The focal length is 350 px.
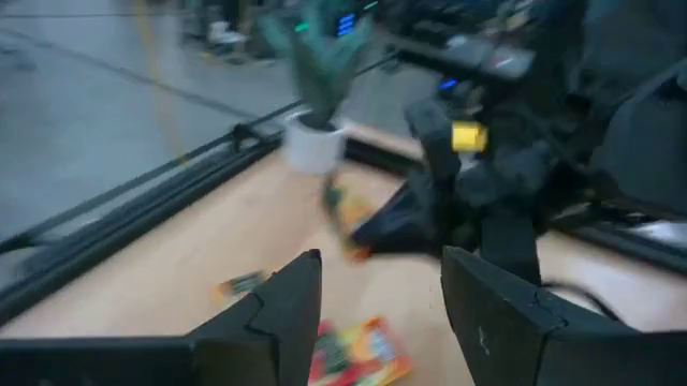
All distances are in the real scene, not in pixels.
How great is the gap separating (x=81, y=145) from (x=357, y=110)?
215.6 cm

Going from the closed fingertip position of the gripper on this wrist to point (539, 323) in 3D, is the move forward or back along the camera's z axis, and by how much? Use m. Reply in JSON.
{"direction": "back", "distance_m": 0.049}

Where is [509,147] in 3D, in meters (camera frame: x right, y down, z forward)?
(0.118, -0.036, 0.251)

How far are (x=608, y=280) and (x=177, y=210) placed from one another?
585mm

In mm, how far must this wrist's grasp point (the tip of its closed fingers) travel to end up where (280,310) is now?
49

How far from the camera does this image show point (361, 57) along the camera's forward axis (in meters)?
0.463

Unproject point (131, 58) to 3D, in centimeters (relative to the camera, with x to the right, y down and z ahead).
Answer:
(-220.4, -141.9, 352.8)

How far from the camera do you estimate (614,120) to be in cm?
17.0

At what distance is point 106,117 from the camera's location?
2413 mm

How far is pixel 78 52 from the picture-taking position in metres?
3.383

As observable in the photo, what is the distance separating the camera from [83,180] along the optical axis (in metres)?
1.795

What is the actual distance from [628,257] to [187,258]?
634 millimetres

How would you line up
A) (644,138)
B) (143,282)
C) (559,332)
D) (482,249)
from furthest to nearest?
(143,282)
(482,249)
(644,138)
(559,332)

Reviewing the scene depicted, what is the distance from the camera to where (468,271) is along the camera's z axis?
0.085 m

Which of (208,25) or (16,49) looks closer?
(16,49)

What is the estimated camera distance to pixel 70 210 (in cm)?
160.5

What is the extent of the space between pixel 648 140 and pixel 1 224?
2071 mm

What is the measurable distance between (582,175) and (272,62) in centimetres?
459.2

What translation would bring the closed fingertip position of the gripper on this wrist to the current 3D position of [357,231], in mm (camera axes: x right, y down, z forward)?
(-1, 9, 172)

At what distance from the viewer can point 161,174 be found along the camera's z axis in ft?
6.527

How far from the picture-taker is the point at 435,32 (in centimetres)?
104.8

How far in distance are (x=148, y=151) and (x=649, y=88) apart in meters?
2.433

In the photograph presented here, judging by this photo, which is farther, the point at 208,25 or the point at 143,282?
the point at 208,25

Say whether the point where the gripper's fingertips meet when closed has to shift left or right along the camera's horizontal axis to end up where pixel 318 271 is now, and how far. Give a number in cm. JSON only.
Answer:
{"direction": "left", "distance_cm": 1.8}

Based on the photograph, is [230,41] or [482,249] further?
[230,41]

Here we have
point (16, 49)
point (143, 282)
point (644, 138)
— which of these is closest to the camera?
point (644, 138)

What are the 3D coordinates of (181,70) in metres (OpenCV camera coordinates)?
(-1.681, -1.294, 3.528)
